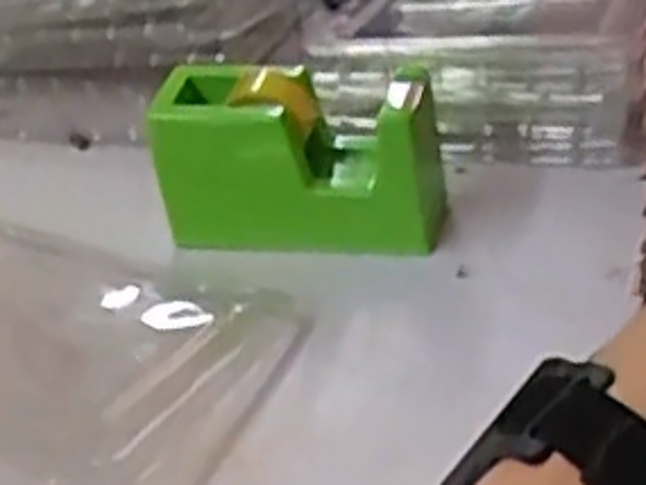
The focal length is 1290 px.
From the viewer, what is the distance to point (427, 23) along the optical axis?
0.70m

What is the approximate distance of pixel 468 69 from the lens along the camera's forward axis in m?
0.65

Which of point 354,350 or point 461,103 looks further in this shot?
point 461,103

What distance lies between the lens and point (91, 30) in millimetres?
762

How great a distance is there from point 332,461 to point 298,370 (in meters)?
0.05

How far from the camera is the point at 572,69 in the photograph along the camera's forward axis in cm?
63.9

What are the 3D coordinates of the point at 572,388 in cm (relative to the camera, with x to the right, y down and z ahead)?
(6.7, 3.9, 34.4)

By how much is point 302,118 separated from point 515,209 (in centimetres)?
11.7

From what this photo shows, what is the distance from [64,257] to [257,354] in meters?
0.12

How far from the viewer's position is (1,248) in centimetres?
61.0

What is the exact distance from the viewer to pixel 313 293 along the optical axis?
1.915ft

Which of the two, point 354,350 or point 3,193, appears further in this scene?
point 3,193

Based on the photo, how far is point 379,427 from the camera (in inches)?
19.99

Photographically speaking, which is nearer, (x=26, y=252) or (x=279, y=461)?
(x=279, y=461)

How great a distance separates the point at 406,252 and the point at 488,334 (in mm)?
74

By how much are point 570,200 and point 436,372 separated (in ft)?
0.48

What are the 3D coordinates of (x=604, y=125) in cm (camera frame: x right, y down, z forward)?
(13.7, -5.7, 63.9)

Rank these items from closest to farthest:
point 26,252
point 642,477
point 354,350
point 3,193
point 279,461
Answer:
point 642,477 → point 279,461 → point 354,350 → point 26,252 → point 3,193

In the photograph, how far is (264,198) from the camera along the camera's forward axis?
0.61 metres

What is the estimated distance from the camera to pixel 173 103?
1.965 feet

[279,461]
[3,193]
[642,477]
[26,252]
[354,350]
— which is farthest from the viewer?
[3,193]

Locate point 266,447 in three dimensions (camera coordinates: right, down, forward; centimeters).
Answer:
(-2.2, 7.9, 49.5)

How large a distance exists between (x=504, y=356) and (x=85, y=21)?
0.36 metres
